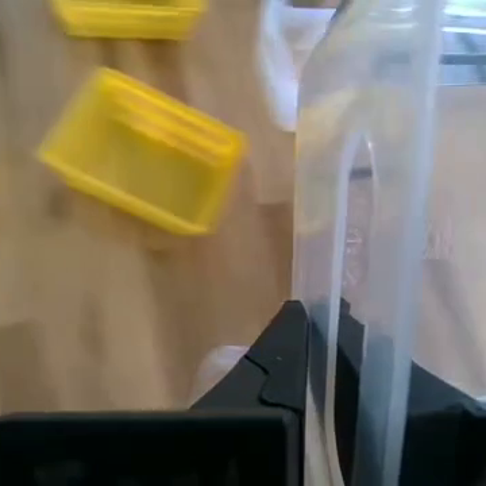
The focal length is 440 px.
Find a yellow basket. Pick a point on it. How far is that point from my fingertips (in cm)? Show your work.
Where the fingertips would meet: at (309, 318), depth ≈ 10.9 cm
Yellow basket: at (139, 150), depth ≈ 45.1 cm
Forward = object depth - fingertip depth = 45.1 - 10.9 = 34.2 cm
Right of the fingertips ≈ -14.2 cm
Down from the fingertips ≈ -11.5 cm
Total distance = √(forward² + right² + down²) = √(34.2² + (-14.2)² + (-11.5)²) = 38.8 cm
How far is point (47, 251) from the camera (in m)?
0.39
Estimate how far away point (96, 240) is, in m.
0.41
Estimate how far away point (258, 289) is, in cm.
44.5
